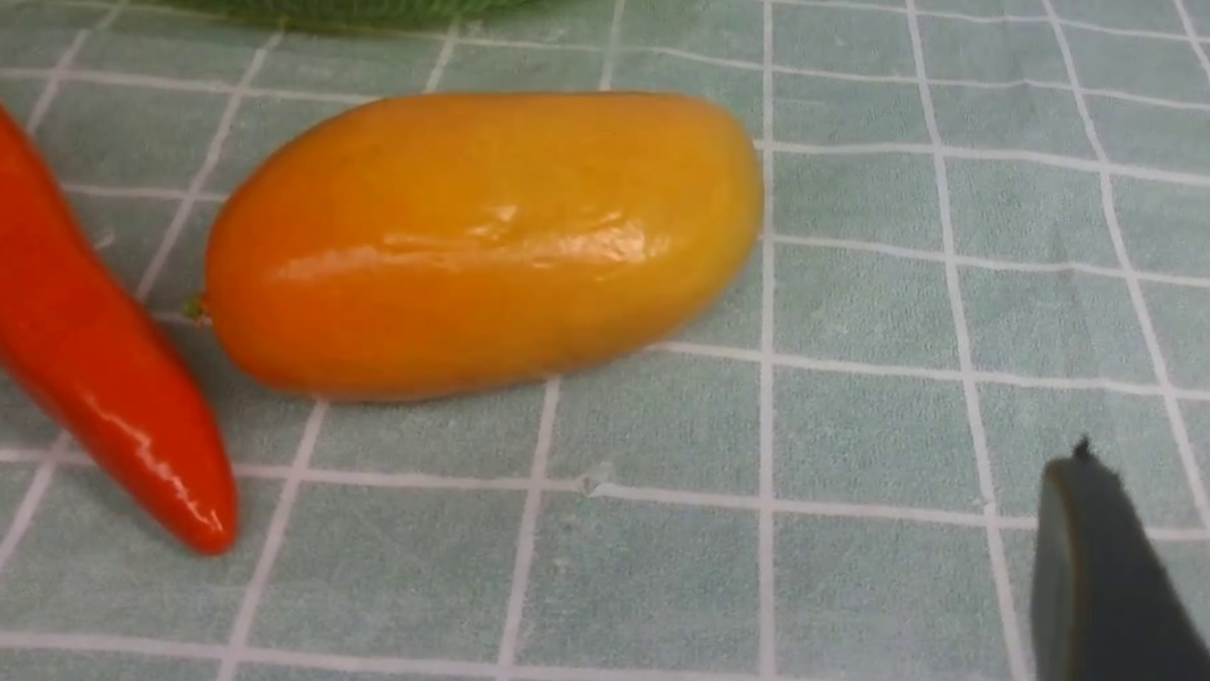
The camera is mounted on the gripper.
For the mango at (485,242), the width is 6 cm.
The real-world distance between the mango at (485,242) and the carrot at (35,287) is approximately 9 cm.
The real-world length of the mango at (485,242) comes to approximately 11 cm.
